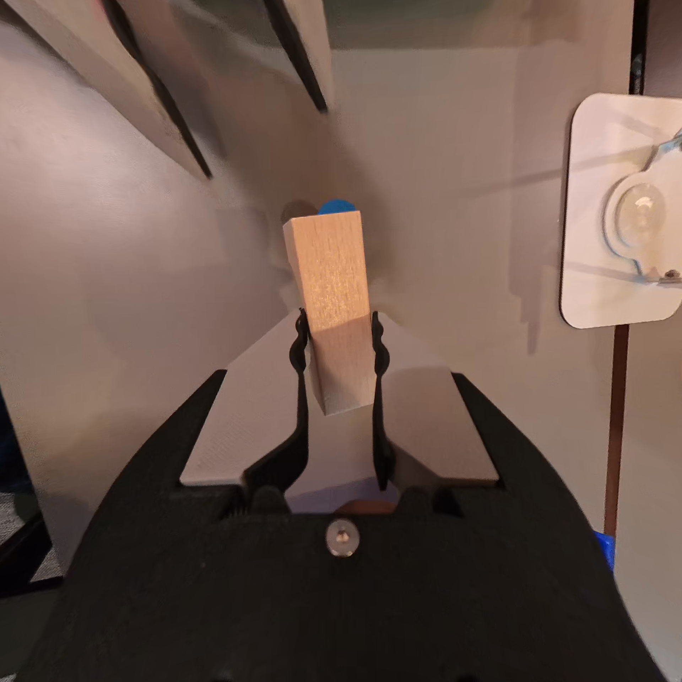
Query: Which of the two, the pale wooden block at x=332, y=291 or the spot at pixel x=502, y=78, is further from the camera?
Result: The spot at pixel x=502, y=78.
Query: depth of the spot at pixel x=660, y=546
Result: 39.6 cm.
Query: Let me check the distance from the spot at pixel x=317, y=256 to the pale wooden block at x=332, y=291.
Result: 1.6 cm.
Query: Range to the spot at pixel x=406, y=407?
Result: 8.1 cm.
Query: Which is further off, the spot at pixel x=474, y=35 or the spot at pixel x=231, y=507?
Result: The spot at pixel x=474, y=35.
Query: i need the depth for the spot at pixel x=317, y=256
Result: 12.2 cm.
